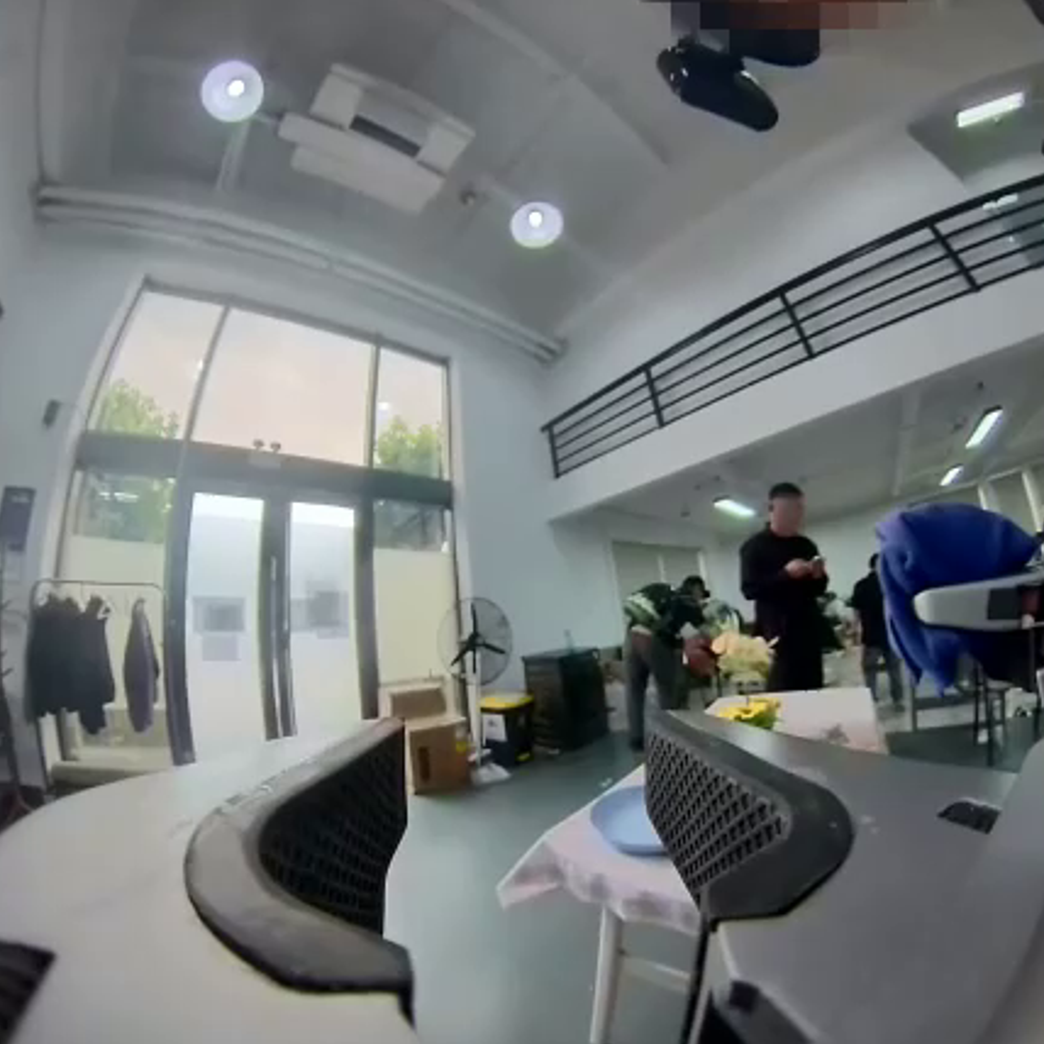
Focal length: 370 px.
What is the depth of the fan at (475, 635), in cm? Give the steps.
Physical span ~ 77.0 cm
Opposite edges: (475, 598), (475, 684)
Span in the image = 684 - 598 = 86 px
Depth = focal length * physical span / span in the image = 370 * 77.0 / 86 = 331.3 cm
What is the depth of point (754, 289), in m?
2.74
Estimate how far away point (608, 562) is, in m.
5.11
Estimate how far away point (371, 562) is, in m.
3.25
